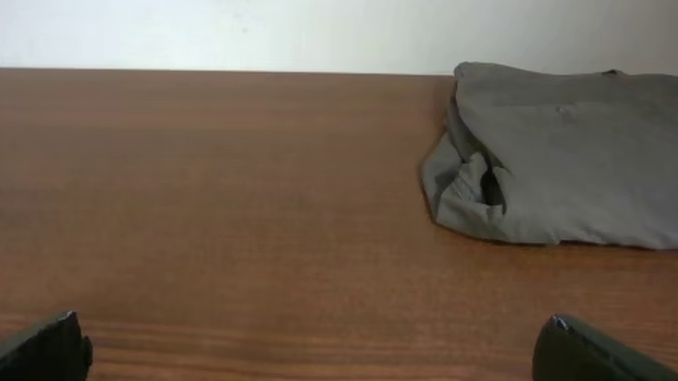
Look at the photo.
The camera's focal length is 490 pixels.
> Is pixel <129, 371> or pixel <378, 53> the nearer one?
Pixel <129, 371>
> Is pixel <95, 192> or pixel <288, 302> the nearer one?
Pixel <288, 302>
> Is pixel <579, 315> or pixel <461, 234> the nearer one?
Pixel <579, 315>
